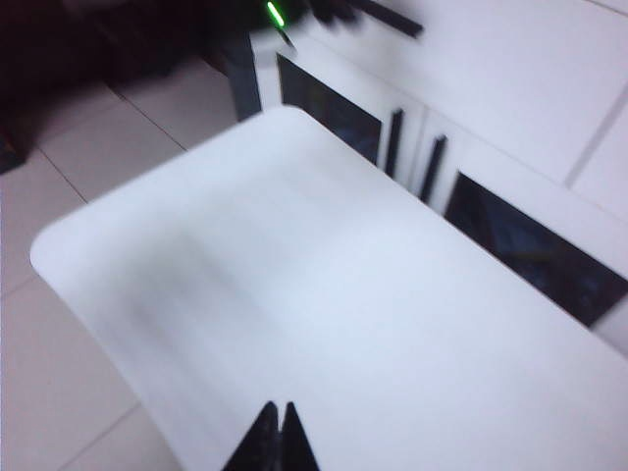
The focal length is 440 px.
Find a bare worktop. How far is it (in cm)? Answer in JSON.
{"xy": [324, 295], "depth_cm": 56.5}
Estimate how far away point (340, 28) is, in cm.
63.6
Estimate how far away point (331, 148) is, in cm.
71.8
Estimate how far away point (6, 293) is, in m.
1.47
